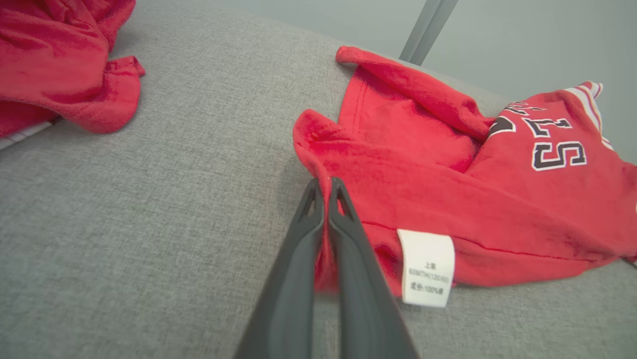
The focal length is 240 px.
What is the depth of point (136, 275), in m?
0.097
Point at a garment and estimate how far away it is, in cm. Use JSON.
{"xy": [514, 182], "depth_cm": 16.1}
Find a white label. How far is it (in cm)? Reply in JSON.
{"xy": [428, 247], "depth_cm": 11.1}
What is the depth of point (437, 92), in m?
0.202
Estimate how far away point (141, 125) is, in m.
0.141
